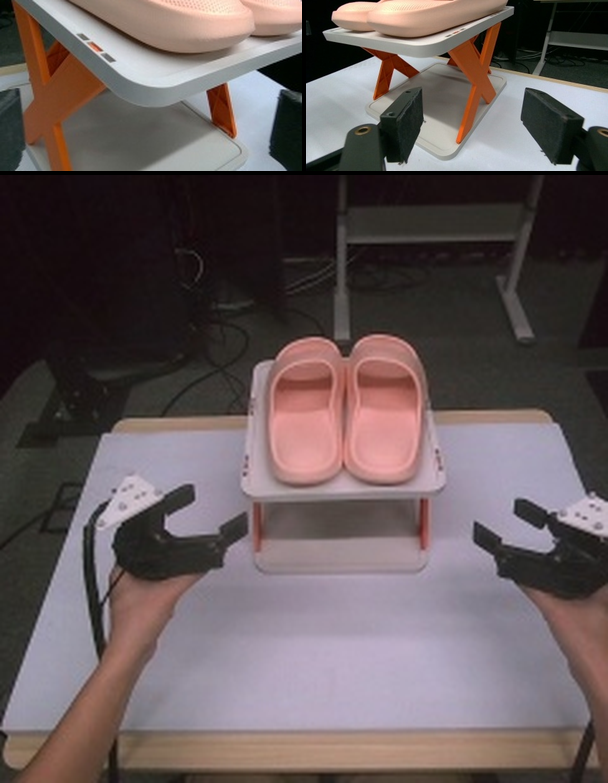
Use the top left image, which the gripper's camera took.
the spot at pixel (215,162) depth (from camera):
33.7 centimetres.
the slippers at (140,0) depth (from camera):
16.5 centimetres.
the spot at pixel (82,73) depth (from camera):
16.6 centimetres.
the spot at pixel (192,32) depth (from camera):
15.5 centimetres.
